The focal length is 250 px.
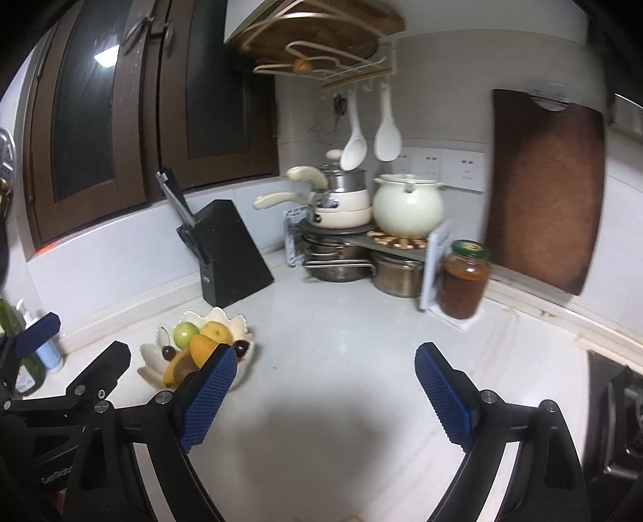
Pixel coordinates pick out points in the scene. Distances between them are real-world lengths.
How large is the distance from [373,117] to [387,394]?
57.7 centimetres

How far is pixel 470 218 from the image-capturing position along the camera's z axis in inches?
19.54

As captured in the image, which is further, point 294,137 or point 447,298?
point 294,137

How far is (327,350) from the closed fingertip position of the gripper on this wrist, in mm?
292

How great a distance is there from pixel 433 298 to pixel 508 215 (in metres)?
0.246

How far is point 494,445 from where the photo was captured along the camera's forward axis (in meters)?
0.046

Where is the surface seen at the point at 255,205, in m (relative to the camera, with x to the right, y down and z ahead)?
(-0.140, -0.142, 0.468)

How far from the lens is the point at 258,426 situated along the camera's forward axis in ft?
0.894

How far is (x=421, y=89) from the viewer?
44.4 cm

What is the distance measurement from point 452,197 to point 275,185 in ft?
1.535

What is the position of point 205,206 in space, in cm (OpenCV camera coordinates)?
(-26.9, -15.8, 49.9)

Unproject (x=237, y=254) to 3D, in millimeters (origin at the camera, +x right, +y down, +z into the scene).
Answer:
(-192, -48, 517)

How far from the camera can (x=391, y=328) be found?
450 millimetres

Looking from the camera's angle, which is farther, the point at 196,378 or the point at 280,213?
the point at 280,213

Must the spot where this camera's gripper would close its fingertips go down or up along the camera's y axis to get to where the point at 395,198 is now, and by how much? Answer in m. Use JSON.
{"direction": "up", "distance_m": 0.194}

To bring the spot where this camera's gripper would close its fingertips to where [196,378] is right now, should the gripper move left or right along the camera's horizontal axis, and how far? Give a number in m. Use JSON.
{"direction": "left", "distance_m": 0.050}

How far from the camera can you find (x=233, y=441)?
0.246 m

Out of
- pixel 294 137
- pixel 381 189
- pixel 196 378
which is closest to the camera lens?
pixel 196 378

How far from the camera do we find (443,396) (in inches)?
3.04

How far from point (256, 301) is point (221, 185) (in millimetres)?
336

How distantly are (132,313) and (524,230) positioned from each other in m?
0.895

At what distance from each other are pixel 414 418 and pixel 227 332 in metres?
0.310

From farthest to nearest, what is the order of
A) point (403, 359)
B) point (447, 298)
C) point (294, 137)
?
point (294, 137)
point (447, 298)
point (403, 359)

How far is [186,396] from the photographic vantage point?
7.0 centimetres

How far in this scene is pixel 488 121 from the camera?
36.6 cm

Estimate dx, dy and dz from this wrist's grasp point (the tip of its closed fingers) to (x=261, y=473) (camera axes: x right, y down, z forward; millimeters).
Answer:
(-74, 188, 80)
